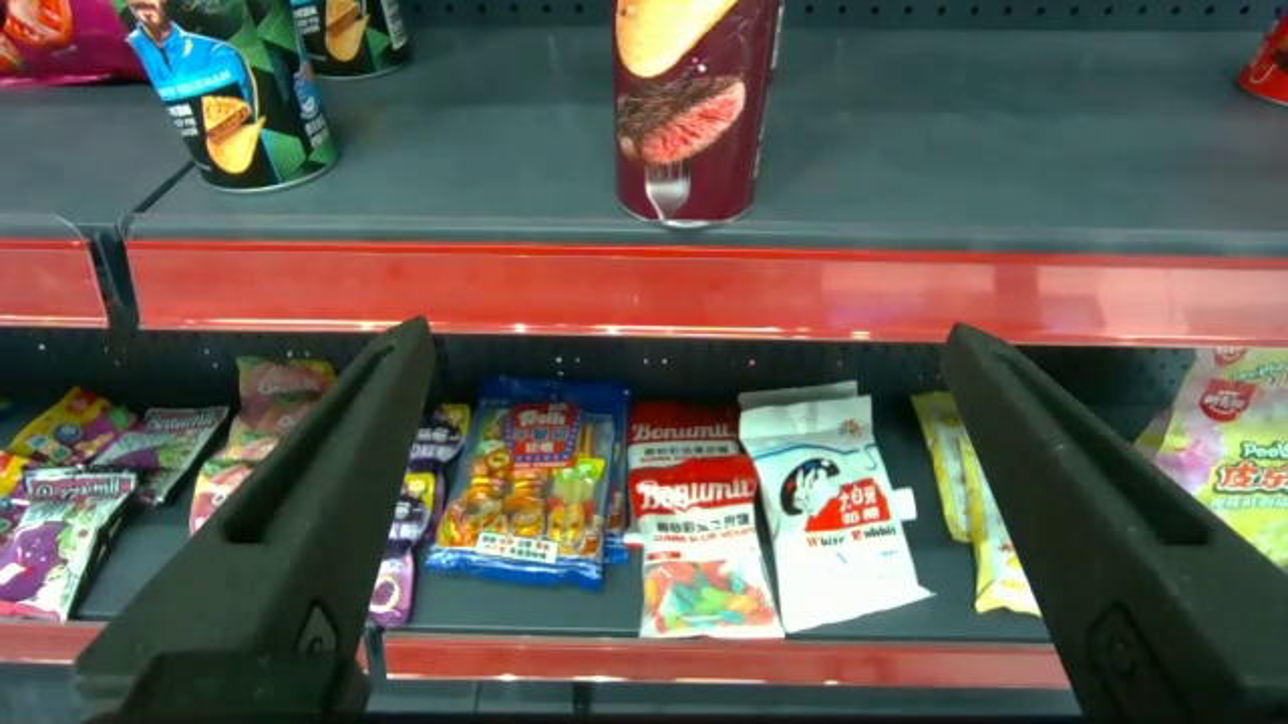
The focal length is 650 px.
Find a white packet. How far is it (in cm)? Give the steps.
Pixel: (848, 572)
Edge pixels: (807, 402), (858, 615)
Span in pixels = √((858 − 807)² + (615 − 402)²) = 219 px
Real span ≈ 21.0 cm
Depth = focal length × real span ÷ span in pixels = 650 × 21.0 ÷ 219 = 62.3 cm
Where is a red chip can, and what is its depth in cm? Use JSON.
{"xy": [695, 47], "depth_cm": 23.4}
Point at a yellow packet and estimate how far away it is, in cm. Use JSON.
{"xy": [936, 409], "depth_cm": 74.2}
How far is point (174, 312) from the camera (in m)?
0.297
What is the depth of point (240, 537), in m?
0.076
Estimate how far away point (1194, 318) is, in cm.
27.9
